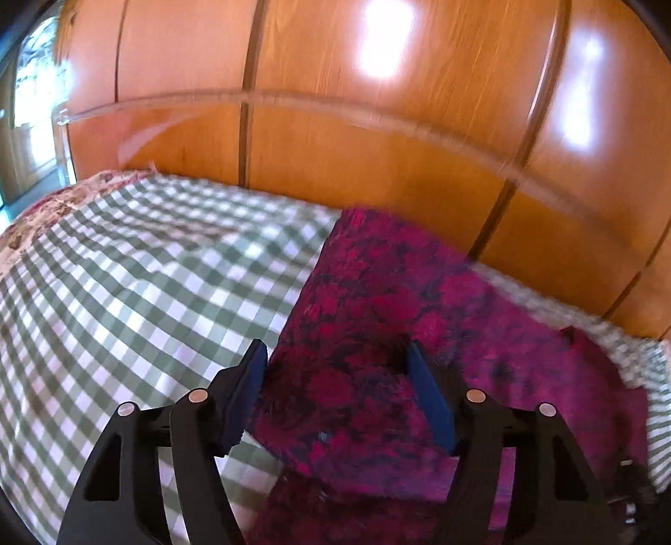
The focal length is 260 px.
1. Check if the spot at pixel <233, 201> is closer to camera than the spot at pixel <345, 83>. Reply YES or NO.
NO
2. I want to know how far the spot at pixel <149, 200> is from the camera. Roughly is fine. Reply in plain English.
In camera coordinates, the spot at pixel <149, 200> has a depth of 309mm.
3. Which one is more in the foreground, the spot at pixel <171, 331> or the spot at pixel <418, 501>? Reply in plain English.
Of the spot at pixel <171, 331> and the spot at pixel <418, 501>, the shallower in depth is the spot at pixel <418, 501>.
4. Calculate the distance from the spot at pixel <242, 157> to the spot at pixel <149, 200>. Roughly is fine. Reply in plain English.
The direct distance between the spot at pixel <242, 157> and the spot at pixel <149, 200> works out to 155mm.
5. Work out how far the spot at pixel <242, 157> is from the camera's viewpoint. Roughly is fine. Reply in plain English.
The spot at pixel <242, 157> appears at a camera distance of 349mm.
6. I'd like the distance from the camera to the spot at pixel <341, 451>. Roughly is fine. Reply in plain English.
The image puts the spot at pixel <341, 451> at a depth of 110mm.
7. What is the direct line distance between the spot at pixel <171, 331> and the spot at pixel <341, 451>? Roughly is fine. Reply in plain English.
The distance separating the spot at pixel <171, 331> and the spot at pixel <341, 451> is roughly 153mm.
